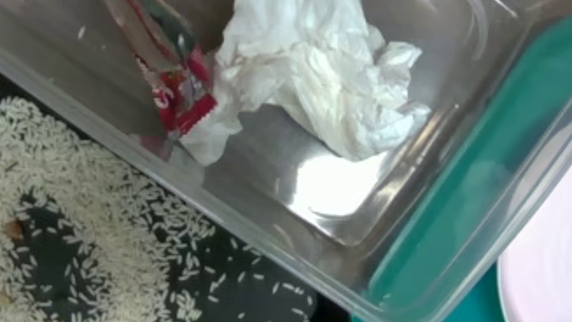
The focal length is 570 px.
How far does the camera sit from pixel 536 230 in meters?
0.324

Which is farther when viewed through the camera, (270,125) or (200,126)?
(270,125)

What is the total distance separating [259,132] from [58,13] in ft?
0.405

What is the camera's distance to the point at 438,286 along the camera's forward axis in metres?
0.228

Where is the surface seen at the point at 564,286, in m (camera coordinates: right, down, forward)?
(0.156, 0.070, 0.328)

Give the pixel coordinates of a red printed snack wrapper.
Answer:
(181,95)

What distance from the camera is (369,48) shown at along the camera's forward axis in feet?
0.903

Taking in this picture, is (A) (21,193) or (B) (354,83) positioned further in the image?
(A) (21,193)

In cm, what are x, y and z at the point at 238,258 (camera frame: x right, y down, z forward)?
(-2.7, 5.4, 31.3)

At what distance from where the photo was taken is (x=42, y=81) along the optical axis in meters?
0.204

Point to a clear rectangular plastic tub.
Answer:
[523, 119]

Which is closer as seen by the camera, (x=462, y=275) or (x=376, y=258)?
(x=462, y=275)

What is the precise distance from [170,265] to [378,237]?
116 mm

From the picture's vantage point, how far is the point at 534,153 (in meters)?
0.234

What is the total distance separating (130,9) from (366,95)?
0.116 metres

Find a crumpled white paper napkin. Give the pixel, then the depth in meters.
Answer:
[313,51], 0.266 meters

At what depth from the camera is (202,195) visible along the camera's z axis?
21.2 centimetres

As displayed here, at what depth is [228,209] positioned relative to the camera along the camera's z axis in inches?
8.43

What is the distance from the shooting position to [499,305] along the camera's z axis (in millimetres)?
329

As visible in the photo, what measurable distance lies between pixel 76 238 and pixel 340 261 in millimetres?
145
